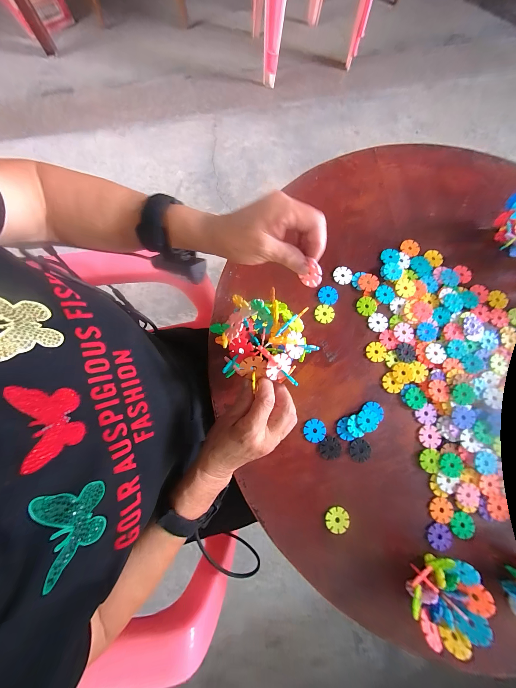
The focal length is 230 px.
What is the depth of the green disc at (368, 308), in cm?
39.0
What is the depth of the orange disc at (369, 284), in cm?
39.6
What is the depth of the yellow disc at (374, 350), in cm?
37.4
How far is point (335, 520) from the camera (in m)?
0.32
